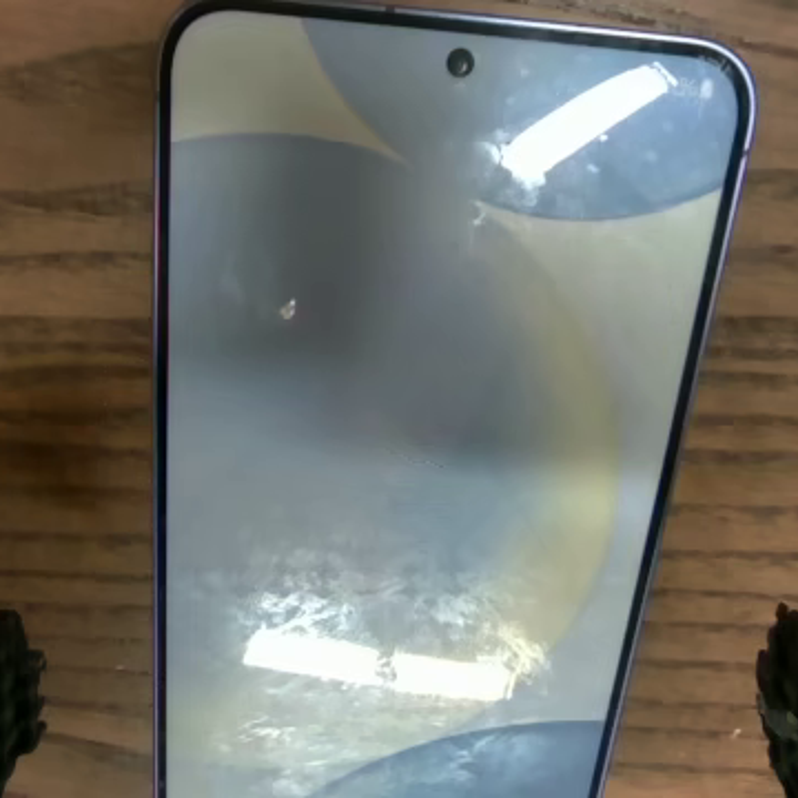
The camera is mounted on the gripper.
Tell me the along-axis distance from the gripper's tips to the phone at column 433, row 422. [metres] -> 0.024
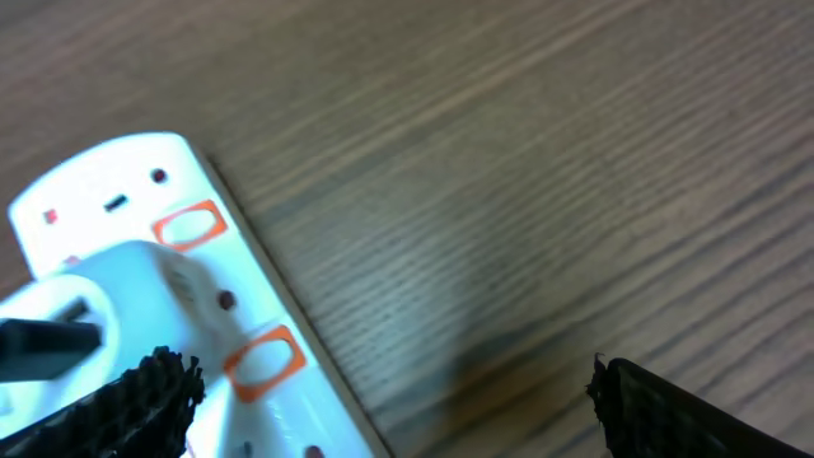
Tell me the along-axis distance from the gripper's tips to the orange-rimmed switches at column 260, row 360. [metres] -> 0.027
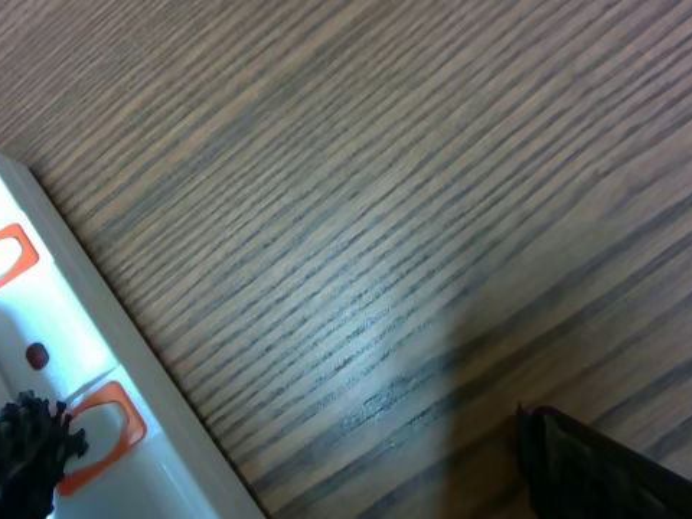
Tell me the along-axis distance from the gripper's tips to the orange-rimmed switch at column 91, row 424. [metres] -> 0.009
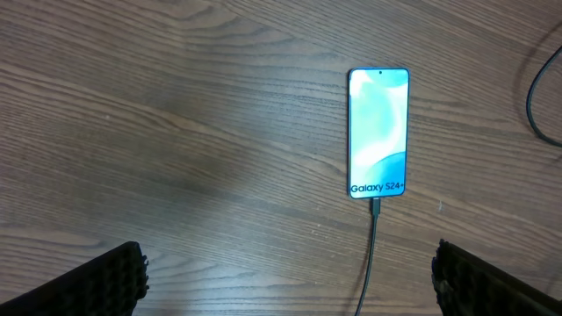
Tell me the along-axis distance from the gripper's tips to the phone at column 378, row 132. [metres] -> 0.253
